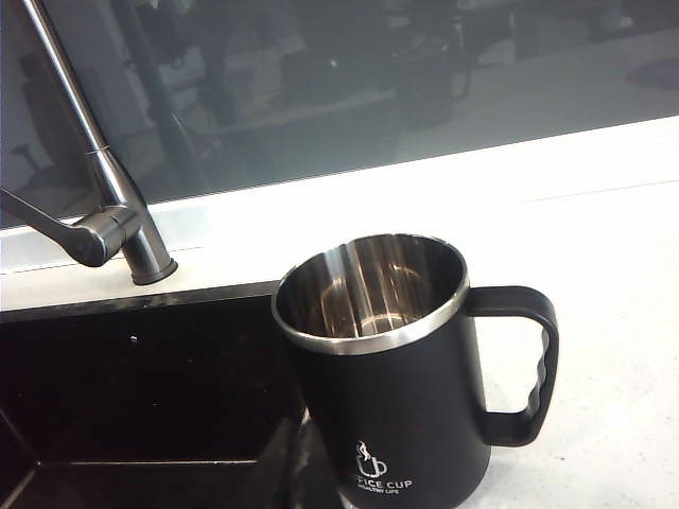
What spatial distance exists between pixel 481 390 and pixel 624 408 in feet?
0.301

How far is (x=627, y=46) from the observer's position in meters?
0.419

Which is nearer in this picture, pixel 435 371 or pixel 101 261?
pixel 435 371

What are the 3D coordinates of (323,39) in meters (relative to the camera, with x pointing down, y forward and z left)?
(-0.199, 0.451, 0.021)

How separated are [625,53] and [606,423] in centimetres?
33.7

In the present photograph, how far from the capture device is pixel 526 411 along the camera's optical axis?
0.219 meters

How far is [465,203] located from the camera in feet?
1.605

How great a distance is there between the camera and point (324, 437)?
21.3cm

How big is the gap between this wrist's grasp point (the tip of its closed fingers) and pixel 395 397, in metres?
0.091

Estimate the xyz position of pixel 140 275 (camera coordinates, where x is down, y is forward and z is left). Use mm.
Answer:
(23, 506, 214)

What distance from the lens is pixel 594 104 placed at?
44.6 cm

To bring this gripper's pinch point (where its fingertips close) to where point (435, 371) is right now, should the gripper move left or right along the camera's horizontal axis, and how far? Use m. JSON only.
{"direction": "right", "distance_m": 0.043}

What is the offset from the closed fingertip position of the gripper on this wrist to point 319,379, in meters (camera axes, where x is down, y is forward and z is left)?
(0.011, 0.089, 0.001)

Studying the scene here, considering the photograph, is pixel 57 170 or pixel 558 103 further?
pixel 57 170

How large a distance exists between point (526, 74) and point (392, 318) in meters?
0.309

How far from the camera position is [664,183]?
448mm

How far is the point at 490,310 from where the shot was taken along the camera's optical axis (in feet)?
0.606

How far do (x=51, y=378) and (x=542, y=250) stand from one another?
0.485 metres

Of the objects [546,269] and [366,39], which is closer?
[546,269]

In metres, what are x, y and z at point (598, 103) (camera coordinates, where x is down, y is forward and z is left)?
(-0.137, 0.445, -0.232)

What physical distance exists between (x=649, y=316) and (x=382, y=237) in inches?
7.47

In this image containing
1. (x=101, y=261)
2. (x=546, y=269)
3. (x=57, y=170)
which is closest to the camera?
(x=546, y=269)

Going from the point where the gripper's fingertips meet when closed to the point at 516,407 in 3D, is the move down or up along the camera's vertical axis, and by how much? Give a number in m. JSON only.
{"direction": "down", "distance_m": 0.047}

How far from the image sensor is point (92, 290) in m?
0.518

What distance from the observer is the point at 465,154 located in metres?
0.477

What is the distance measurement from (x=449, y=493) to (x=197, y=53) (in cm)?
44.1

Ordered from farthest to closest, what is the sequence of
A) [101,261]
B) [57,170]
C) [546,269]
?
[57,170] > [101,261] > [546,269]
